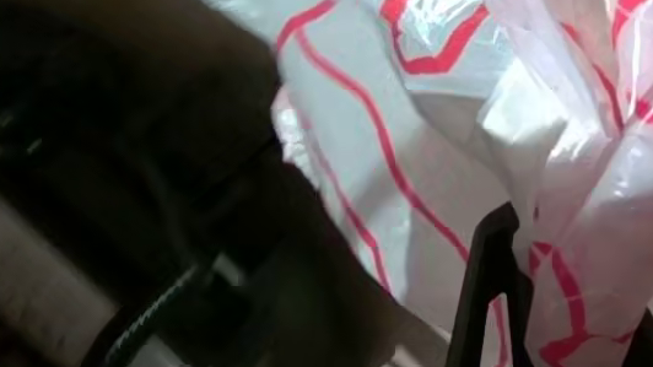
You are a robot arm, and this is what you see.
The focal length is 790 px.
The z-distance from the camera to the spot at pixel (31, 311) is 46 cm.
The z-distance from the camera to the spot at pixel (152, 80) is 69 cm.
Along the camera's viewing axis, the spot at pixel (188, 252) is 50 cm out.
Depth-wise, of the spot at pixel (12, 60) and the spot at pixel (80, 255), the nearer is the spot at pixel (80, 255).
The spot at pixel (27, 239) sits 45 cm from the camera.
